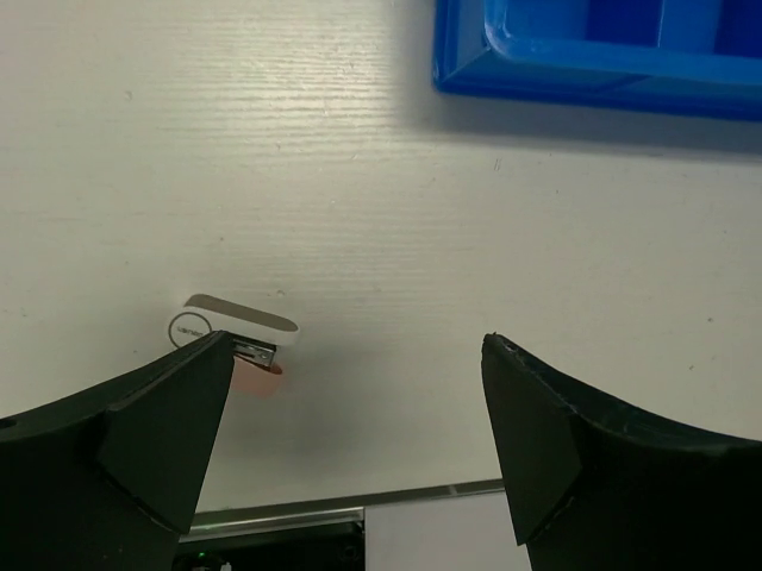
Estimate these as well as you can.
The straight-line distance between the gripper tips and the blue tray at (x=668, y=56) is 0.17 metres.
